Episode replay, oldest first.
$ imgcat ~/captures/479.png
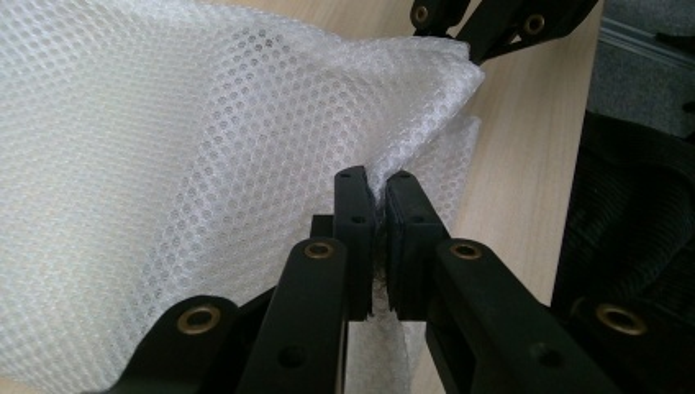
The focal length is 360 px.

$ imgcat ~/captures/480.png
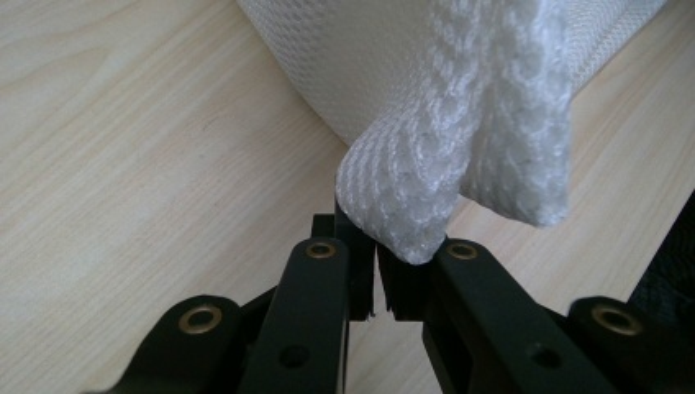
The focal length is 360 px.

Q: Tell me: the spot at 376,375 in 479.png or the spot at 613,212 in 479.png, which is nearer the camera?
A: the spot at 376,375 in 479.png
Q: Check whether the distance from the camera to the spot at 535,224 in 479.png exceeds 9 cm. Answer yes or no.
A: yes
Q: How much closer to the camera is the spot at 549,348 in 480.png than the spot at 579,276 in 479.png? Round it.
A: 12 cm
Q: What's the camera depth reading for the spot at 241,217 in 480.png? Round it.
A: about 14 cm
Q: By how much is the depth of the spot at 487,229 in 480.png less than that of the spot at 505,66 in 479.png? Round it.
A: 3 cm
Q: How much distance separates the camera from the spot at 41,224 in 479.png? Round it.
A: about 13 cm
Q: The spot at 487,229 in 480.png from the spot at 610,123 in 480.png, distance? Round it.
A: about 9 cm
